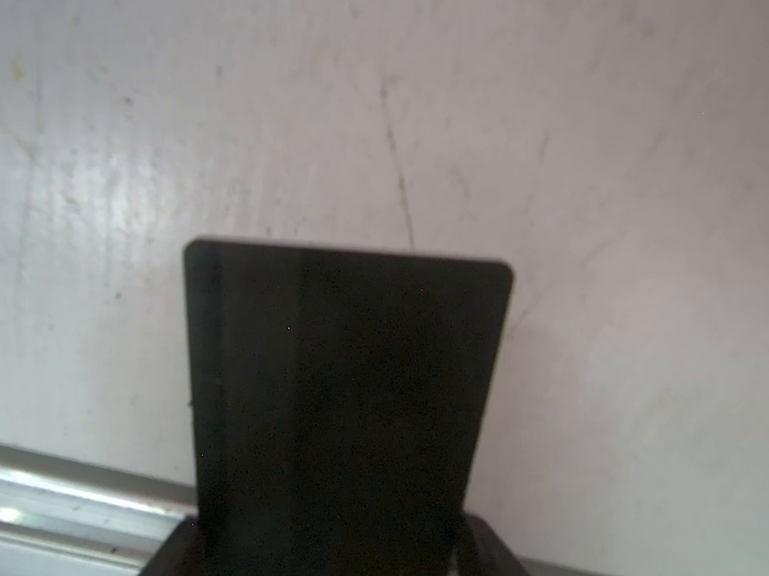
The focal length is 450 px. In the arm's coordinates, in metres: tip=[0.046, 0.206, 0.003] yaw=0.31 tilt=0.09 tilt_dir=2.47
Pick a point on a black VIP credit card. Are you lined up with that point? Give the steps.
Black VIP credit card: at (344, 347)
Spot straight below the gripper: (321, 540)
Error right in the picture: about 0.004 m
Error up in the picture: about 0.045 m
Picture right, in the arm's axes = (cos(yaw), sin(yaw)) = (cos(0.31), sin(0.31)) = (0.952, 0.305)
Picture up, in the arm's axes = (-sin(yaw), cos(yaw)) = (-0.305, 0.952)
Move = error right * picture right + error up * picture up = 0.004 * (0.952, 0.305) + 0.045 * (-0.305, 0.952) = (-0.010, 0.044) m
Goal = tip + move = (0.046, 0.206) + (-0.010, 0.044) = (0.036, 0.250) m
Length of the move = sqrt((-0.010)^2 + 0.044^2) = 0.045 m
Lined up (within 0.02 m)? 0.045 >= 0.02, so no
